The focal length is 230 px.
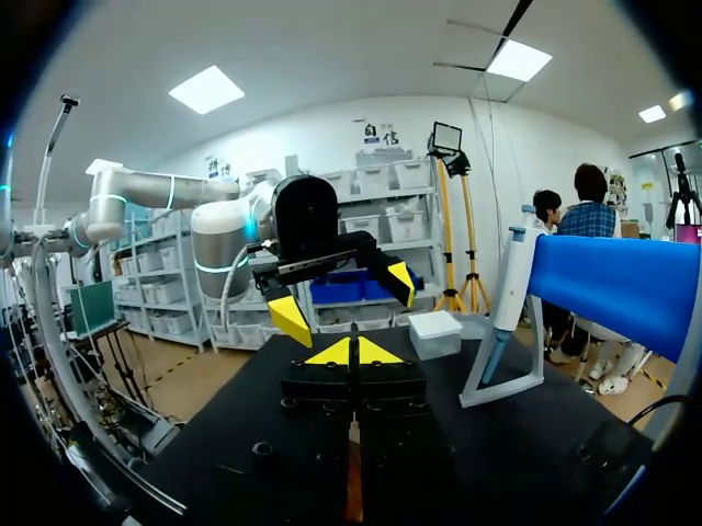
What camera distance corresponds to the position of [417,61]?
1546mm

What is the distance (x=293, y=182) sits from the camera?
0.210 m

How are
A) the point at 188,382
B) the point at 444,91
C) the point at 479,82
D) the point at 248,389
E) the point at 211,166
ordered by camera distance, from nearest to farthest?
1. the point at 248,389
2. the point at 188,382
3. the point at 479,82
4. the point at 444,91
5. the point at 211,166

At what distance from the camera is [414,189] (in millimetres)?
1749

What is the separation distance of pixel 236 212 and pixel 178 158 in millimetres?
3536

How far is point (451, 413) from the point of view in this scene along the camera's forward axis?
27.8cm

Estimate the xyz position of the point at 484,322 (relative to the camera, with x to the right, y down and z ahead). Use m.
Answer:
(0.330, 0.169, 0.513)

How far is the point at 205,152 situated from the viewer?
2412mm

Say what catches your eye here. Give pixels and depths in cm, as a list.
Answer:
- pipette (508,287): 21.4 cm

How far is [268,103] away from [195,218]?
8.147 feet

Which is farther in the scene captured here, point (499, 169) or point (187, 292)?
point (499, 169)

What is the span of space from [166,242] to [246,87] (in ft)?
7.493

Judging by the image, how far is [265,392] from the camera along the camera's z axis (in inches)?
15.12

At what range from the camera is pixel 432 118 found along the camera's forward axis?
217.3 cm

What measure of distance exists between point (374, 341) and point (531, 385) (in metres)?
0.421

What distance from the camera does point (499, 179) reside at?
2172 mm

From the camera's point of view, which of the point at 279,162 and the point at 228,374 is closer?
the point at 228,374

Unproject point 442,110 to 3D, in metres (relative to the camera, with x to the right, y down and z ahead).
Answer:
(1.003, -1.697, 2.151)
